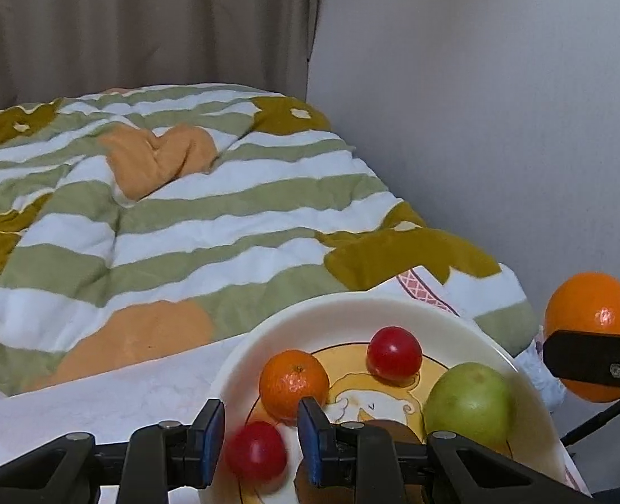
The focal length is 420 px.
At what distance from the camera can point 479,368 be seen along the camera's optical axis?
206 mm

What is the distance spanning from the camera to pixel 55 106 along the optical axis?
0.853m

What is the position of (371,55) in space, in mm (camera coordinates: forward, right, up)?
(953, 159, 488)

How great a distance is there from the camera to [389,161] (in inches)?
39.39

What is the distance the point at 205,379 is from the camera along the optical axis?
232 millimetres

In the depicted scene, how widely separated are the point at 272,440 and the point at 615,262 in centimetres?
63.8

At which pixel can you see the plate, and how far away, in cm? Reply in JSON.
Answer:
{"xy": [319, 310], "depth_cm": 23.8}

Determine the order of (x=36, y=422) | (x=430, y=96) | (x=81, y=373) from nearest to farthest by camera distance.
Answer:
(x=36, y=422) < (x=81, y=373) < (x=430, y=96)

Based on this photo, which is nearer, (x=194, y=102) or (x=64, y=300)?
(x=64, y=300)

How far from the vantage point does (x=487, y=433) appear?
190 millimetres

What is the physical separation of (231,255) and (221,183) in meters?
0.208

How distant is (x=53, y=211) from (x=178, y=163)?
0.834ft

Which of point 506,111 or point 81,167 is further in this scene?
point 506,111

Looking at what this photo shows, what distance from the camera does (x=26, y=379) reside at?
361mm

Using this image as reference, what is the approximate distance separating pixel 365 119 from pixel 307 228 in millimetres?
518

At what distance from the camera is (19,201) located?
0.574 meters

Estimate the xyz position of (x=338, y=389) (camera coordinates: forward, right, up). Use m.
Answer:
(0.230, 0.017, -0.077)

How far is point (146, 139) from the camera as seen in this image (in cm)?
73.4

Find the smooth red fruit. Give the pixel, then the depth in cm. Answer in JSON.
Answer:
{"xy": [257, 454], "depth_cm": 16.8}
